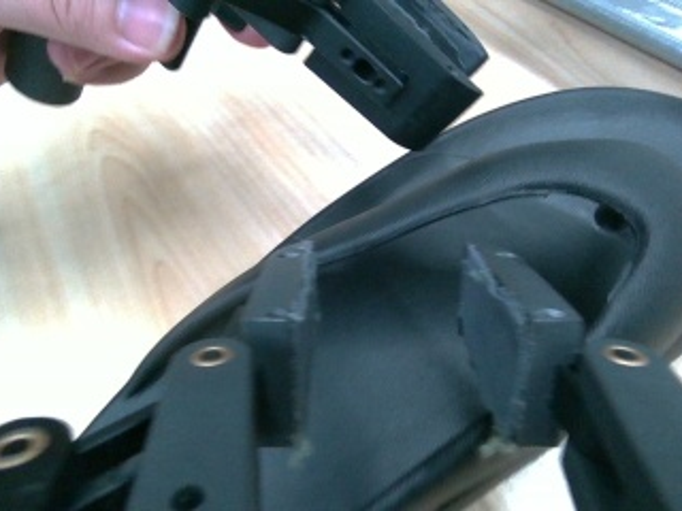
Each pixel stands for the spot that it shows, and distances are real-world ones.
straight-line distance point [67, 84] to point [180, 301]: 9.4 centimetres
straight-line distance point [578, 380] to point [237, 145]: 20.9 centimetres
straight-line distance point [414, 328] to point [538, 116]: 10.2 centimetres
